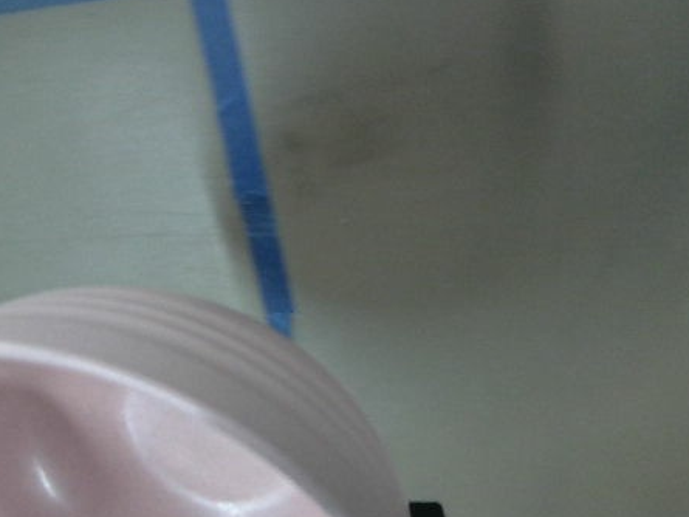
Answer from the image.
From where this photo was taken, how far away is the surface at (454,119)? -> approximately 18.6 cm
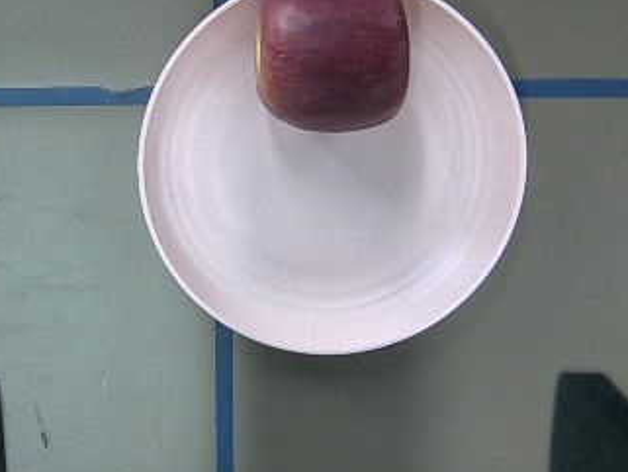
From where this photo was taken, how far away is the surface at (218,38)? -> approximately 45.5 cm
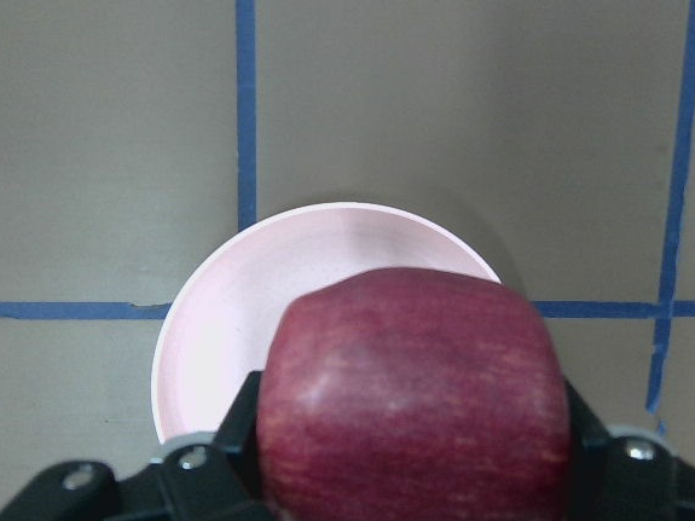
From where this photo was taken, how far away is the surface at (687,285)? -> approximately 32.3 cm
